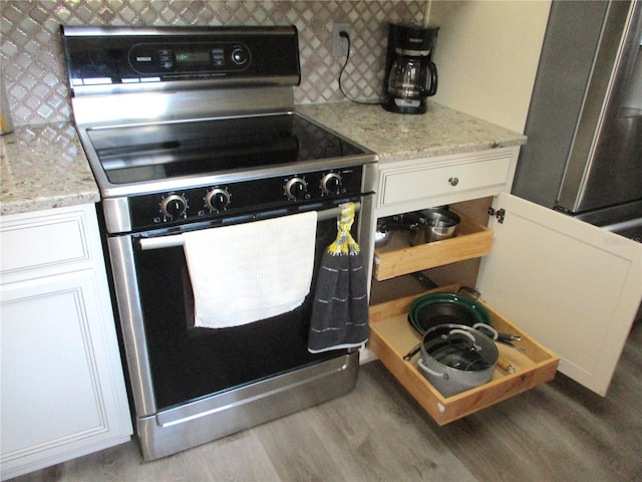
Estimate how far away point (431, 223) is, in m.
1.80
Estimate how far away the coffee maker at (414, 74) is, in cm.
184.6
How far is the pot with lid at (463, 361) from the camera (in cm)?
162.4
